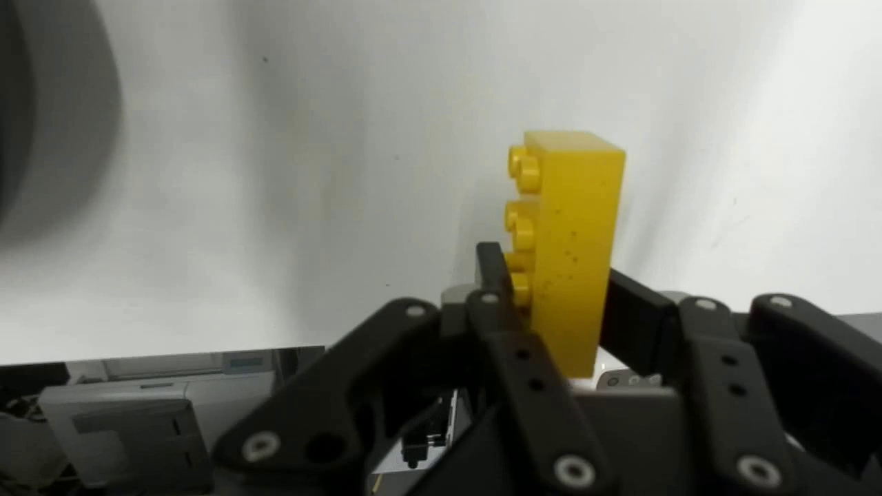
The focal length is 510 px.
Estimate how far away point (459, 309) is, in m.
0.129
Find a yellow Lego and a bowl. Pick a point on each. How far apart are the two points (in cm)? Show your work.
Yellow Lego: at (577, 255), depth ≈ 12.7 cm
Bowl: at (9, 102), depth ≈ 18.1 cm
Offset in the image plane ≈ 19.6 cm
Depth offset = 18.1 − 12.7 = 5.4 cm
Straight-line distance = √(offset in the image plane² + depth offset²) = √(19.6² + 5.4²) = 20.3 cm
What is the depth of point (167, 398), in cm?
93.0
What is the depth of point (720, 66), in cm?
21.0
